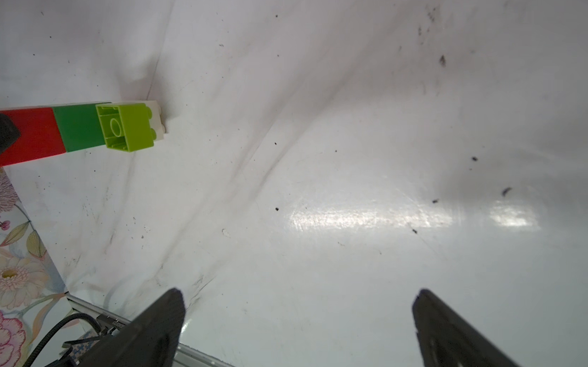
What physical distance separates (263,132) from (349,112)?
62 millimetres

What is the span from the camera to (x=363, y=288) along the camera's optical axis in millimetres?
168

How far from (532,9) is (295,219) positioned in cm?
15.3

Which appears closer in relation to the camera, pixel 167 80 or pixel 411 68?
pixel 411 68

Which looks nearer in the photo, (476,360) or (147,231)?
(476,360)

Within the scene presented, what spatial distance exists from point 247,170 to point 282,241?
0.059 metres

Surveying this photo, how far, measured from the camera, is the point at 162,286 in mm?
328

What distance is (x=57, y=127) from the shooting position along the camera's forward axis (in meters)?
0.169

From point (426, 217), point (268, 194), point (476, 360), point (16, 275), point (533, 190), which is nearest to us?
point (476, 360)

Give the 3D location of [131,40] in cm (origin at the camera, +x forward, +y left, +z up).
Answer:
(19.3, 13.4, 11.1)

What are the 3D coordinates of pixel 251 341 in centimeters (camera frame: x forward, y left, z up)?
(26.5, 4.6, -15.8)

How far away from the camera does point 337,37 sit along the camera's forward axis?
0.120 m

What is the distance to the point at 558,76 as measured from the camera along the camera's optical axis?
8.8 cm

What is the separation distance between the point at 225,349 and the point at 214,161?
23.3 centimetres

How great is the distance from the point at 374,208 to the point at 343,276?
59 mm

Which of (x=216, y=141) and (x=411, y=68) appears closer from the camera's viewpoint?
(x=411, y=68)

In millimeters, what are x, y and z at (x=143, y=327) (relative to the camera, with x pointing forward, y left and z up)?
(77, 46, -41)

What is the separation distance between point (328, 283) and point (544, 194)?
133mm

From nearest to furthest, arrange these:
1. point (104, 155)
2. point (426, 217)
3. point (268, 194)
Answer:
point (426, 217) < point (268, 194) < point (104, 155)

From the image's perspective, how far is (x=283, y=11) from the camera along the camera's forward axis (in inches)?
5.02

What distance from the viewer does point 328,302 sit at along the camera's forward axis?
18.9 cm

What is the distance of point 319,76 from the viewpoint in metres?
0.131

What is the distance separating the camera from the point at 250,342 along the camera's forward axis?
10.48 inches
